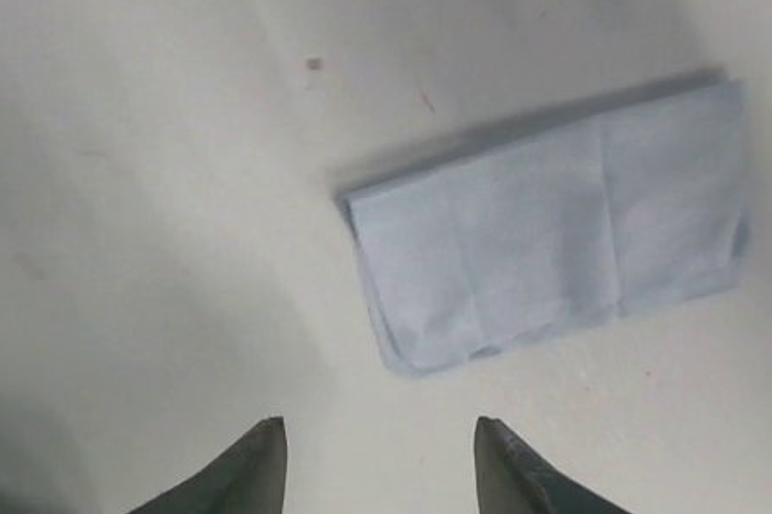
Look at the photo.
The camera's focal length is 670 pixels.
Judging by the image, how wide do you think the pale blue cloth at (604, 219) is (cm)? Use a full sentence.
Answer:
A grasp on the pale blue cloth at (604, 219) requires a jaw opening of about 6.8 centimeters.
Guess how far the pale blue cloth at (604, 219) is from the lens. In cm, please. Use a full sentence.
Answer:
In this image, the depth of the pale blue cloth at (604, 219) is roughly 22.7 centimeters.
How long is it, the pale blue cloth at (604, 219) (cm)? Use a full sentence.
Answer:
The object referred to as the pale blue cloth at (604, 219) is roughly 13.9 centimeters long.
